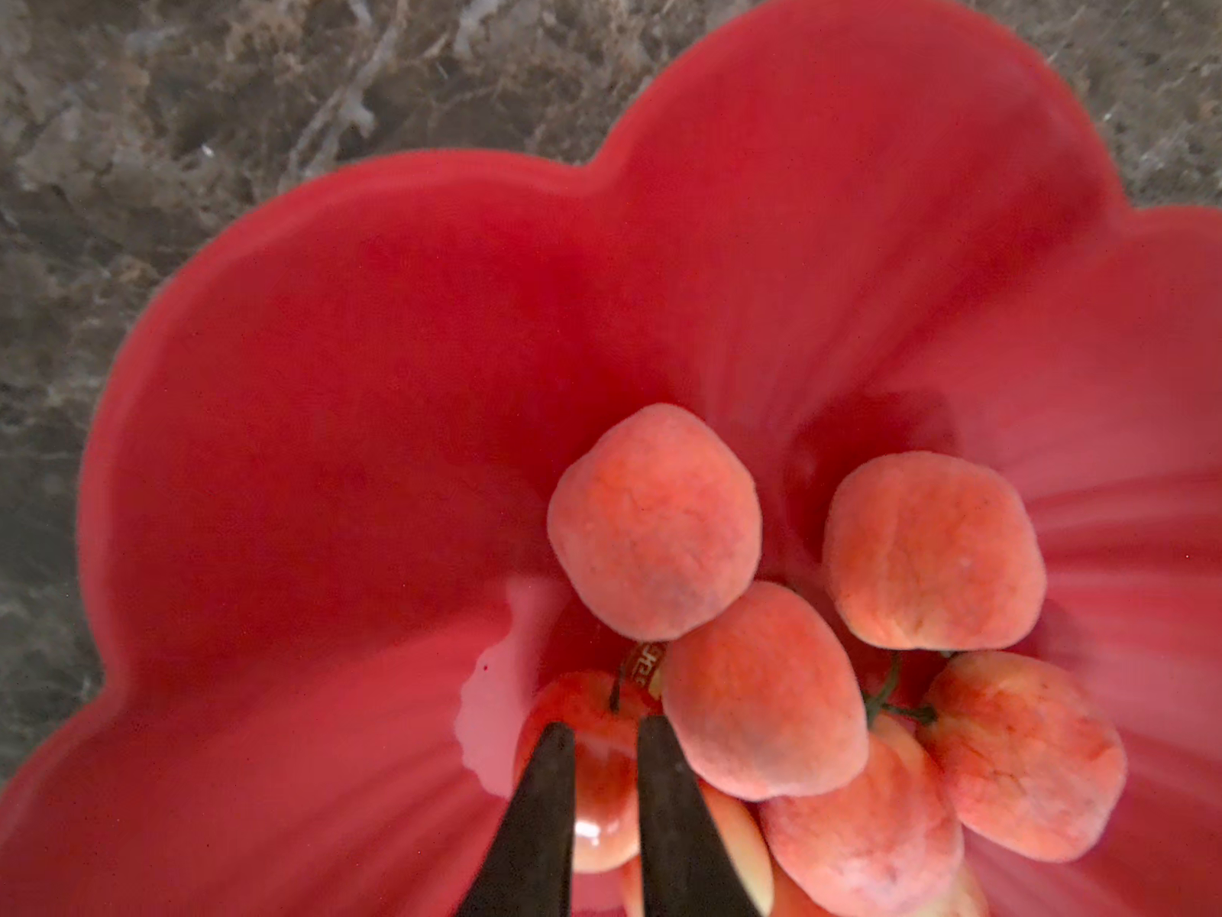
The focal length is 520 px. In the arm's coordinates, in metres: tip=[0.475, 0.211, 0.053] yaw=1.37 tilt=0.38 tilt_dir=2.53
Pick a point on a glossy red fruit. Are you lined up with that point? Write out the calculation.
Glossy red fruit: at (601, 792)
Going straight down, the gripper lands at: (591, 679)
Error right in the image ~ 0.000 m
Error up in the image ~ -0.016 m
Image right, in the arm's axes = (cos(yaw), sin(yaw)) = (cos(1.37), sin(1.37)) = (0.199, 0.980)
Image up, in the arm's axes = (-sin(yaw), cos(yaw)) = (-0.980, 0.199)
Move = error right * image right + error up * image up = 0.000 * (0.199, 0.980) + (-0.016) * (-0.980, 0.199) = (0.016, -0.003) m
New position = tip + move = (0.475, 0.211) + (0.016, -0.003) = (0.491, 0.208) m
Length of the move = sqrt(0.016**2 + (-0.003)**2) = 0.016 m
Lined up (within 0.02 m)? 0.016 < 0.02, so yes
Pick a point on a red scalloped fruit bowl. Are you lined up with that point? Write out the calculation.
Red scalloped fruit bowl: at (349, 399)
Going straight down, the gripper lands at: (591, 679)
Error right in the image ~ -0.041 m
Error up in the image ~ 0.060 m
Image right, in the arm's axes = (cos(yaw), sin(yaw)) = (cos(1.37), sin(1.37)) = (0.199, 0.980)
Image up, in the arm's axes = (-sin(yaw), cos(yaw)) = (-0.980, 0.199)
Move = error right * image right + error up * image up = -0.041 * (0.199, 0.980) + 0.060 * (-0.980, 0.199) = (-0.067, -0.028) m
New position = tip + move = (0.475, 0.211) + (-0.067, -0.028) = (0.408, 0.183) m
Length of the move = sqrt((-0.067)**2 + (-0.028)**2) = 0.073 m
Lined up (within 0.02 m)? 0.073 >= 0.02, so no
